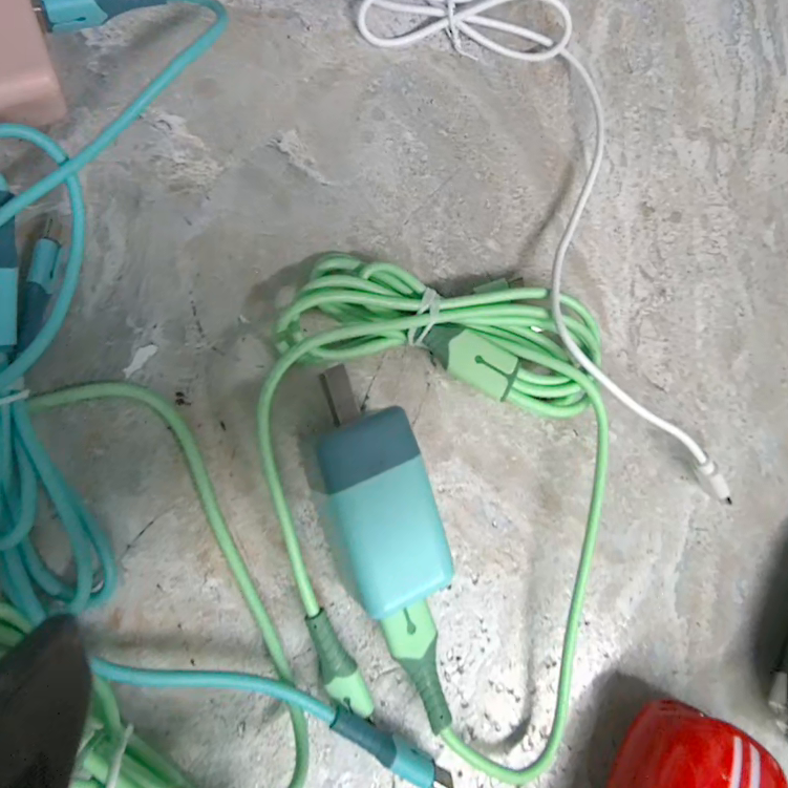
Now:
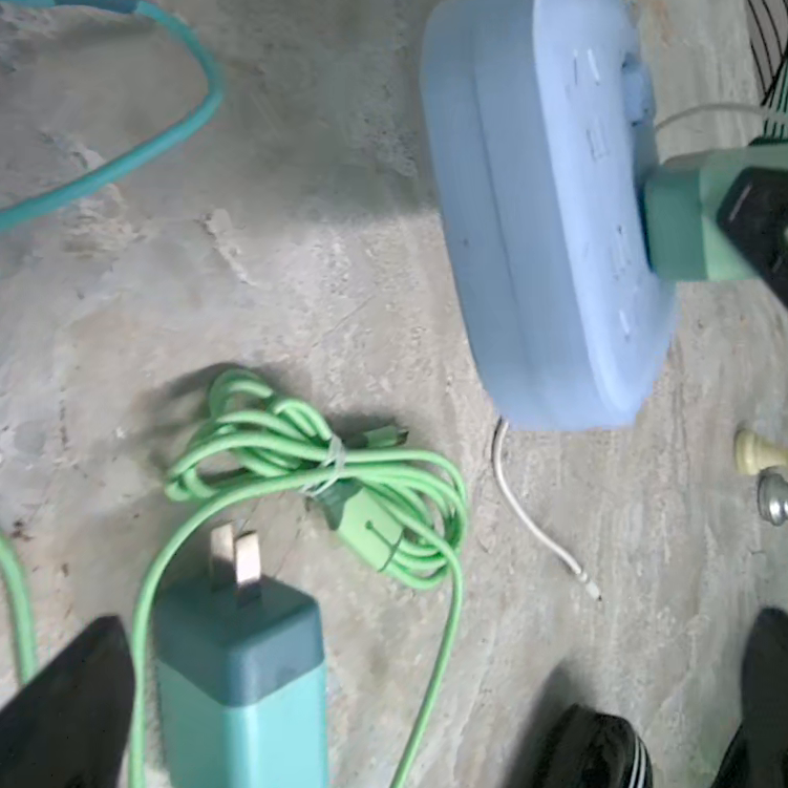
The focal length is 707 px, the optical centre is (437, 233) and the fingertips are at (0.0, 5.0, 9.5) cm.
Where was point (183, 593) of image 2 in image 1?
[317, 433]
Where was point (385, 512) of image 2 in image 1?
[496, 347]
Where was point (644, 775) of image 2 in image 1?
out of view
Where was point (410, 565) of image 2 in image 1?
[536, 392]
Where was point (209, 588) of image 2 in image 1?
[334, 423]
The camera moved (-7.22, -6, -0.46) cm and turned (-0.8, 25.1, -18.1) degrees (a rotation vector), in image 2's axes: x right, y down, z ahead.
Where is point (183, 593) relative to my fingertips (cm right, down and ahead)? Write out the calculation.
Match in image 1: (317, 433)
Lens distortion: small
With the camera's turn undone = (317, 433) rotated by (0.8, -25.1, 18.1) degrees = (-120, 352)
Disparity in x = -120 − 183 = -303 px
Pixels from centre = -120 − 437 = -557 px
Depth = (focal length × move right − pixels from centre × move ahead) / disparity = (707 × (-7.22) − (-557) × (-0.46)) / (-303) = (-5104.54 − 256.22) / (-303) = -5360.76 / (-303) = 17.7 cm
Right of the camera ≈ -6.4 cm
Down from the camera ≈ 8.4 cm
Offset = (right, down, depth) − fingertips = (-6.4, 8.4, 17.7) − (0.0, 5.0, 9.5) = (-6.4, 3.4, 8.2) cm
Between the fingers? no
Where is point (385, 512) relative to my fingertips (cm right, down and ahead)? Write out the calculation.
Match in image 1: (496, 347)
Lens distortion: small
With the camera's turn undone = (496, 347) rotated by (0.8, -25.1, 18.1) degrees = (140, 307)
Disparity in x = 140 − 385 = -245 px
Pixels from centre = 140 − 437 = -297 px
Depth = (focal length × move right − pixels from centre × move ahead) / disparity = (707 × (-7.22) − (-297) × (-0.46)) / (-245) = (-5104.54 − 136.62) / (-245) = -5241.16 / (-245) = 21.4 cm
Right of the camera ≈ -1.6 cm
Down from the camera ≈ 7.9 cm
Offset = (right, down, depth) − fingertips = (-1.6, 7.9, 21.4) − (0.0, 5.0, 9.5) = (-1.6, 2.9, 11.9) cm
Between the fingers? no
